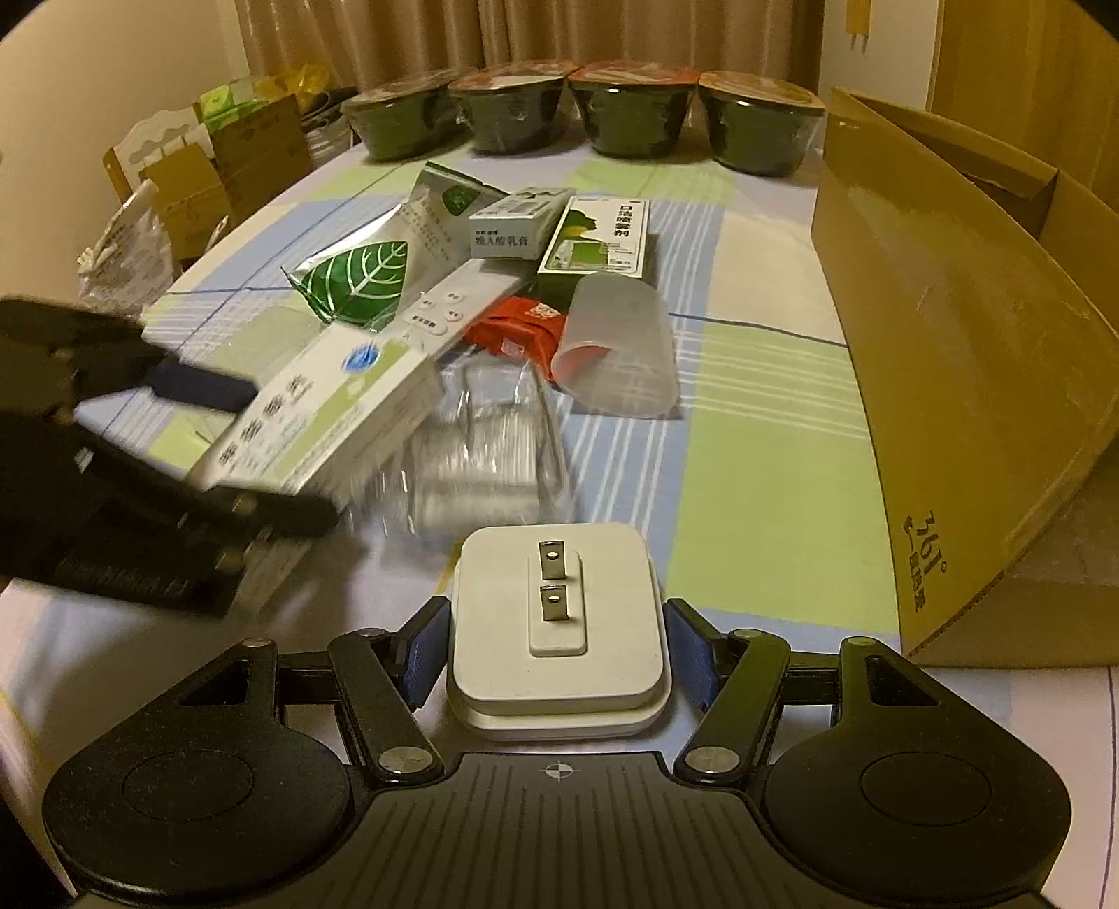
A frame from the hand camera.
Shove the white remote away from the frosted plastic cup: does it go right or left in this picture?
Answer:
left
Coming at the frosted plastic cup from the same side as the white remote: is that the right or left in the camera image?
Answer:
left
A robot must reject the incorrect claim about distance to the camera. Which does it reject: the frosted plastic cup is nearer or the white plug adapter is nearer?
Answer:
the frosted plastic cup is nearer
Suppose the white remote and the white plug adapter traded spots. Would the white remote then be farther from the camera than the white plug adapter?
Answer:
no
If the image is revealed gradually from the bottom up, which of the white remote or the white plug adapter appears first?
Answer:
the white plug adapter
